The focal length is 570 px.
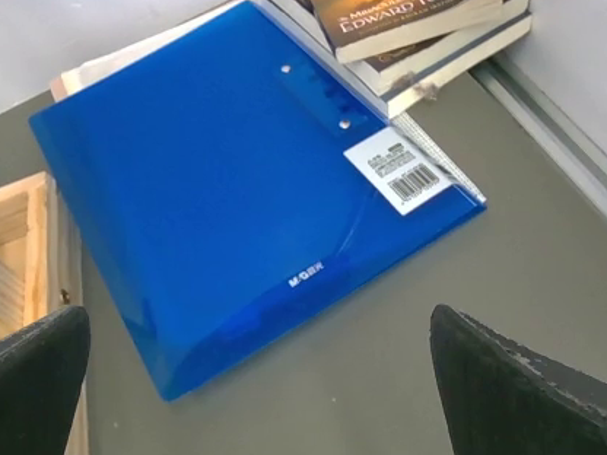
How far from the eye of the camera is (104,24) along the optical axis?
1.836 feet

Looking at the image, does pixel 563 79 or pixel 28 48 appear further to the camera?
pixel 28 48

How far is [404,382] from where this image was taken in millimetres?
349

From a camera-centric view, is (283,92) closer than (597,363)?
No

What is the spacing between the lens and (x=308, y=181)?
1.367 ft

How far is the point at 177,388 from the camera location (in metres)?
0.35

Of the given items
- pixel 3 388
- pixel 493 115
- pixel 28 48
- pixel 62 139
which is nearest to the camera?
pixel 3 388

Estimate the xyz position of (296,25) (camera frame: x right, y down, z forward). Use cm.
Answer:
(-0.6, -17.7, 50.4)

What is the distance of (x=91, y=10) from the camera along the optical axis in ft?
1.79

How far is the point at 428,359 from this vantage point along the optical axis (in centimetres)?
35.3

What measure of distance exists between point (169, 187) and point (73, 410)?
31.2cm

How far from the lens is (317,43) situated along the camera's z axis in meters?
0.48

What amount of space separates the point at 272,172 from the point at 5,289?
20.1 cm

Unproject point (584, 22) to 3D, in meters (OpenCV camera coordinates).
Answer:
(0.191, -0.140, 0.401)

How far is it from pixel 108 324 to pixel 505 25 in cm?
38.1

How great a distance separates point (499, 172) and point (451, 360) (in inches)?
12.03

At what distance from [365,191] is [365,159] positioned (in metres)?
0.03

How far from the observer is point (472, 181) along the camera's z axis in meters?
0.41

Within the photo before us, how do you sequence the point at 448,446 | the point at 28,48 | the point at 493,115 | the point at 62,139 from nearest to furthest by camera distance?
the point at 448,446, the point at 493,115, the point at 62,139, the point at 28,48

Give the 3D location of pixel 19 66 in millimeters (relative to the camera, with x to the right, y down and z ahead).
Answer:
(-284, -161, 557)

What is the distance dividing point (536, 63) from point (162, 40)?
13.27 inches

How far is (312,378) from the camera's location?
1.188 ft
